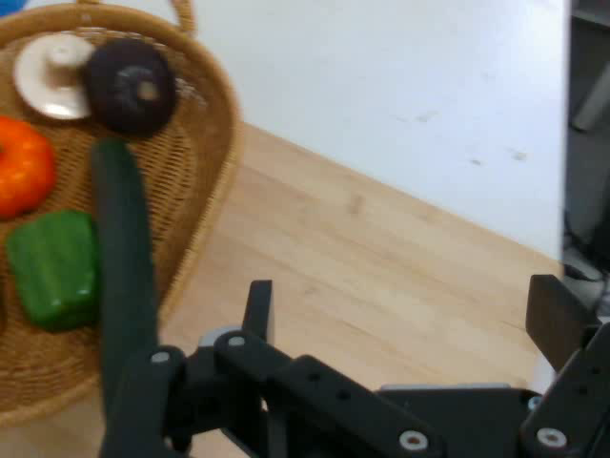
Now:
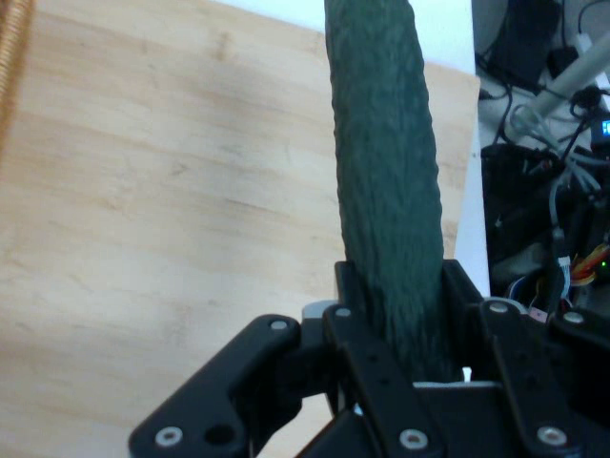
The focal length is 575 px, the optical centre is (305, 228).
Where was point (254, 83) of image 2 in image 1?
[376, 236]
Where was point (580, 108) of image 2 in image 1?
out of view
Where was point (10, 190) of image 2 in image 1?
[190, 282]
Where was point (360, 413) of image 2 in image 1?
on the gripper
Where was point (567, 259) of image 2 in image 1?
out of view
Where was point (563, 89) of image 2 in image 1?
out of view
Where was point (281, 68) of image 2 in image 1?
[399, 228]
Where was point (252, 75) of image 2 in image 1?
[376, 230]
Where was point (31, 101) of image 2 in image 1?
[217, 223]
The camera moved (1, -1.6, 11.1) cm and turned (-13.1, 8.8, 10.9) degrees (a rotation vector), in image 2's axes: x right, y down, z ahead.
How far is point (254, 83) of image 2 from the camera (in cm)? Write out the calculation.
Same point in image 1: (376, 236)
Lens distortion: small
Without the rotation = (376, 236) rotated by (13.1, -8.8, -10.9) degrees = (276, 98)
Disparity in x = 276 - 254 = 22 px
Pixels from centre = 276 - 305 = -29 px
Depth = (focal length · move right - pixels from centre · move ahead) / disparity = (575 · 1 - (-29) · 11.1) / 22 = (575 - (-321.9)) / 22 = 896.9 / 22 = 40.8 cm
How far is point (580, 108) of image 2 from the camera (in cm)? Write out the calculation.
Same point in image 1: out of view, so can't triangulate
Estimated depth ≈ 105.3 cm
